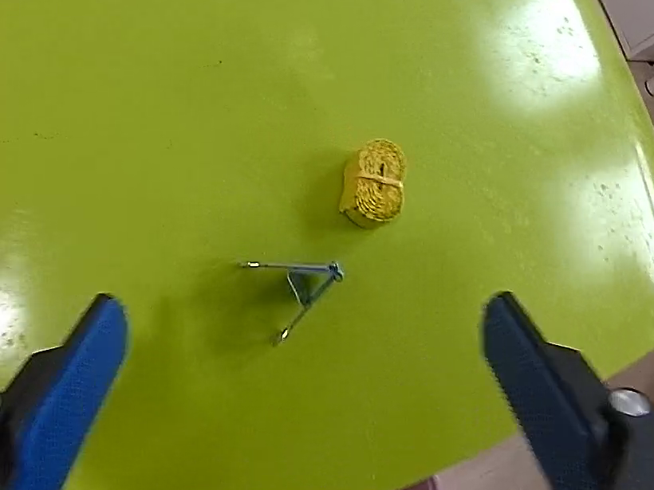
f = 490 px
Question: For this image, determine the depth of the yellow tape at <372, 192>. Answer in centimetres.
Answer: 16.5 cm

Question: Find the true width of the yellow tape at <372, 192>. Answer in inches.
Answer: 0.8 in

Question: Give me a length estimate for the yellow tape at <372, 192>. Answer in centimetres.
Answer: 3.1 cm

